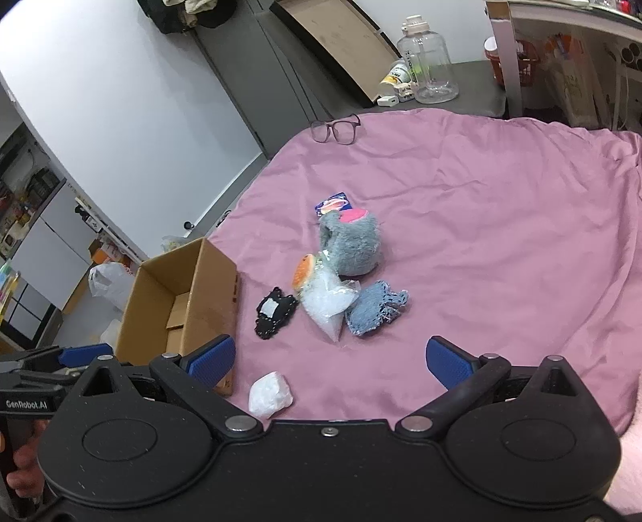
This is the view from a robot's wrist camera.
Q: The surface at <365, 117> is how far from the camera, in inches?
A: Roughly 22.6 in.
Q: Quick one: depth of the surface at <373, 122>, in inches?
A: The camera is 21.9 in from the surface at <373, 122>.
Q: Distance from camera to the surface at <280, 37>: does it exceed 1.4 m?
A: No.
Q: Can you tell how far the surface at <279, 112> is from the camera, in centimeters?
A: The surface at <279, 112> sits about 138.4 cm away.
